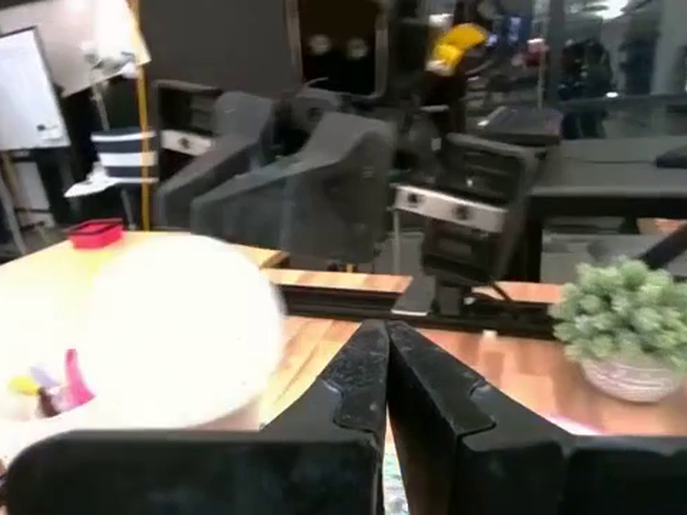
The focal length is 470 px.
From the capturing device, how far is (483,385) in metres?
0.072

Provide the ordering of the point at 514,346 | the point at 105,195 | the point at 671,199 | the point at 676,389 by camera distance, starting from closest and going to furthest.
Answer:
1. the point at 676,389
2. the point at 514,346
3. the point at 671,199
4. the point at 105,195

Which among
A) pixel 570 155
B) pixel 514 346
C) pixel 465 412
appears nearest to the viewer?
pixel 465 412

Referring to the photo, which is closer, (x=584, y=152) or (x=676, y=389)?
(x=676, y=389)

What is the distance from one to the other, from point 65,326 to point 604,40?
357.9 cm

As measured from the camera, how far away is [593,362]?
1.599ft

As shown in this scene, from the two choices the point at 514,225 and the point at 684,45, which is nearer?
the point at 514,225

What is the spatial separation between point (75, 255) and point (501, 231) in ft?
4.127

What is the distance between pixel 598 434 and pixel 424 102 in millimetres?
396

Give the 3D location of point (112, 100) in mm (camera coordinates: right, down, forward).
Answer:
(-1659, -1123, 3267)

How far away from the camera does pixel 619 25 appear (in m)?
3.079

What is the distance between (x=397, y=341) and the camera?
0.299ft

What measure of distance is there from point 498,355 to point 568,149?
2.695 ft

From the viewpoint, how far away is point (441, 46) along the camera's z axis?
0.670 ft

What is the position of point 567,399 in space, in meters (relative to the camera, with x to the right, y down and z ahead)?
(0.241, 0.154, 0.502)

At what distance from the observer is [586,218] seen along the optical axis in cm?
91.7

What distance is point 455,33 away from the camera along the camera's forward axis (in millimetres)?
204

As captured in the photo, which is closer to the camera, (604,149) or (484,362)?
(484,362)

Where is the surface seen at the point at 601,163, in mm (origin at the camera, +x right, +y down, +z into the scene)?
(578, -210, 1047)

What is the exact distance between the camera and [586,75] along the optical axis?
319.0 cm

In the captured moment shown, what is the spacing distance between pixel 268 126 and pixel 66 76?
12.459 feet

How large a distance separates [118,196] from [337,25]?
92.66 inches

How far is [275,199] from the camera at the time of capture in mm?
155
